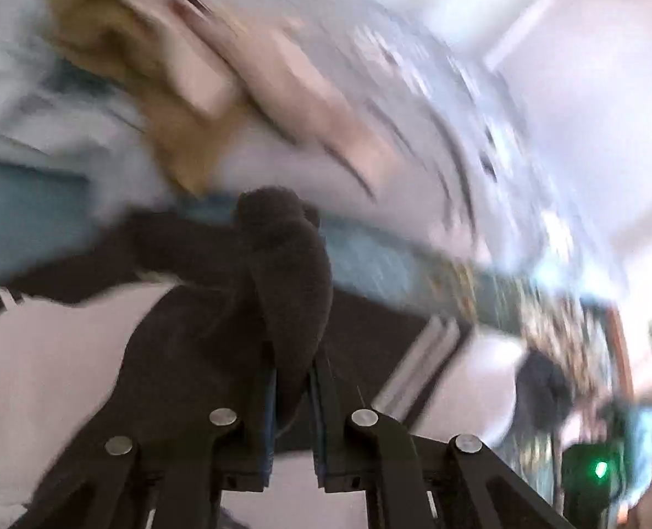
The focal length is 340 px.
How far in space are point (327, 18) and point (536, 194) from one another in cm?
56.7

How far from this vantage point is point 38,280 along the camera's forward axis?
0.206 metres

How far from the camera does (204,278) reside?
0.261 m

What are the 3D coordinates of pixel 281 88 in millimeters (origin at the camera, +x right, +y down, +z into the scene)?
(-37, -161, 281)

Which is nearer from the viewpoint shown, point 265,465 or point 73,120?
point 265,465

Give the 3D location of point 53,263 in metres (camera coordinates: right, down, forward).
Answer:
(-0.227, 0.002, 0.218)

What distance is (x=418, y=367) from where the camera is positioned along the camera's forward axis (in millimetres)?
306

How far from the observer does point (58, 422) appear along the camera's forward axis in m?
0.175

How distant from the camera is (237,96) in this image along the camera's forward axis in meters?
0.271

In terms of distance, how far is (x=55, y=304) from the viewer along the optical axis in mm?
208

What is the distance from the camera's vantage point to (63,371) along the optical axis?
0.193 metres

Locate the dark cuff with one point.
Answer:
[283,272]

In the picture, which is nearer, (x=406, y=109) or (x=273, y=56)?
(x=273, y=56)

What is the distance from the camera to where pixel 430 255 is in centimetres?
39.3

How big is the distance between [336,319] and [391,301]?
0.238 feet

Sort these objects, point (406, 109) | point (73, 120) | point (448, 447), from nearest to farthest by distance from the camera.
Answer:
1. point (448, 447)
2. point (73, 120)
3. point (406, 109)

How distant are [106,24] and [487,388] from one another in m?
0.491

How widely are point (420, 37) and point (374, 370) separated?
2.899 ft
